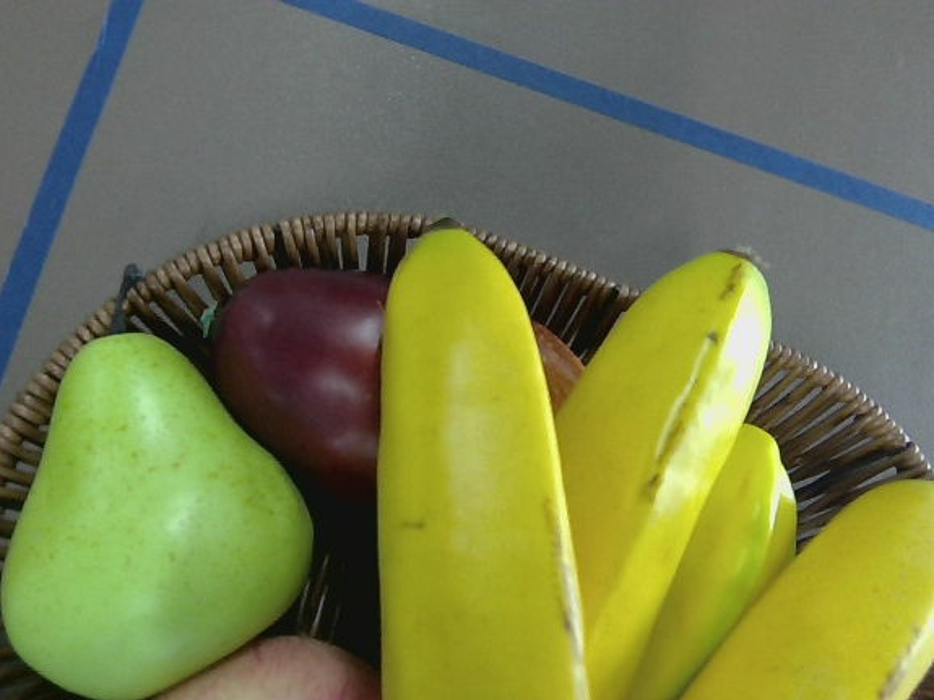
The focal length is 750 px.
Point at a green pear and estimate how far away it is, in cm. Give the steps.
Pixel: (163, 536)
Endpoints: (8, 634), (241, 429)
Span in the image = √((241 - 8)² + (634 - 429)²) = 310 px
Real span ≈ 7.2 cm
Distance = focal length × real span / span in the image = 750 × 7.2 / 310 = 17.4 cm
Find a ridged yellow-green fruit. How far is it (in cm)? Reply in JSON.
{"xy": [484, 686], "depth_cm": 13.0}
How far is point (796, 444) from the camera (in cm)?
24.3
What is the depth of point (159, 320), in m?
0.214
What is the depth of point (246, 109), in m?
0.261
